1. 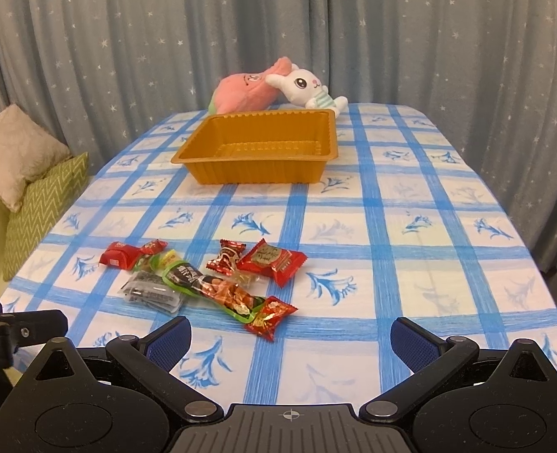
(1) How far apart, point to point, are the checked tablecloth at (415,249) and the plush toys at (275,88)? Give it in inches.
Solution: Approximately 21.0 inches.
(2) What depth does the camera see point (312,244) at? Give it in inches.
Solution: Roughly 15.1 inches.
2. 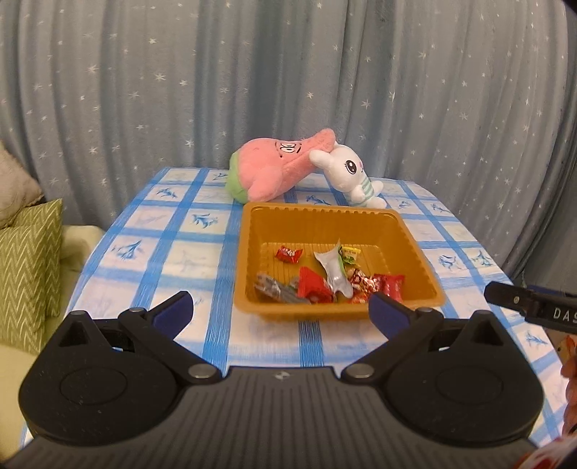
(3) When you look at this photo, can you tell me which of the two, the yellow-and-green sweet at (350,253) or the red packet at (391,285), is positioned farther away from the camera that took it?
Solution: It's the yellow-and-green sweet.
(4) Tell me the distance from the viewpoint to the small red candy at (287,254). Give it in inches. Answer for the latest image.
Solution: 16.2 inches from the camera.
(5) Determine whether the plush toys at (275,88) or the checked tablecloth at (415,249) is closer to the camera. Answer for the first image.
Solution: Closer: the checked tablecloth
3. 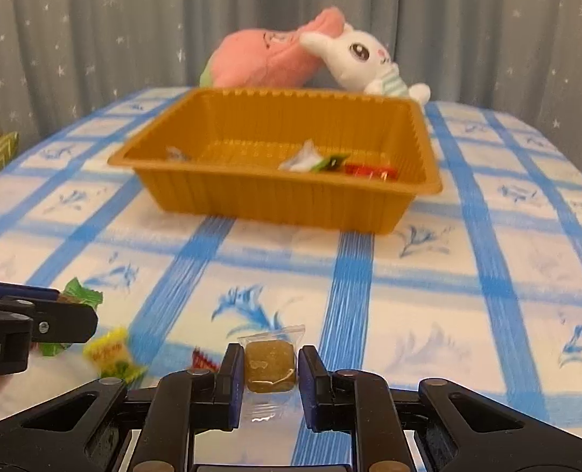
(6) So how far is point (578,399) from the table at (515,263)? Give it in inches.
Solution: Estimated: 5.4 inches.
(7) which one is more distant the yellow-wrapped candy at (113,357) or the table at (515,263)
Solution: Looks like the table.
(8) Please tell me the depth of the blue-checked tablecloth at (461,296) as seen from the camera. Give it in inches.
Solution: Estimated at 10.5 inches.
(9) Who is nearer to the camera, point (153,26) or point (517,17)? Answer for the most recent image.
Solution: I'd say point (517,17).
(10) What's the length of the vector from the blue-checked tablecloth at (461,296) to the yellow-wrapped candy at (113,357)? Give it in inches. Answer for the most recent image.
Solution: Straight line: 9.1 inches.
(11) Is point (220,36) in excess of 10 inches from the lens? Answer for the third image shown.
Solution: Yes
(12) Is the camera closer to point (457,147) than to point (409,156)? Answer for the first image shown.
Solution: No
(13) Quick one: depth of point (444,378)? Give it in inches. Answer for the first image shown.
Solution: The camera is 2.4 inches from point (444,378).
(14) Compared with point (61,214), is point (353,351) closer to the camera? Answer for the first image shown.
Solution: Yes
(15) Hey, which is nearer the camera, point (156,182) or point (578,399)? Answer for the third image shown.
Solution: Point (578,399), by the look of it.
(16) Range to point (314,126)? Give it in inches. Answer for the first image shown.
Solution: 23.7 inches from the camera.
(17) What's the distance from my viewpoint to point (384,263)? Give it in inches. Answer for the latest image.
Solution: 11.8 inches or so.
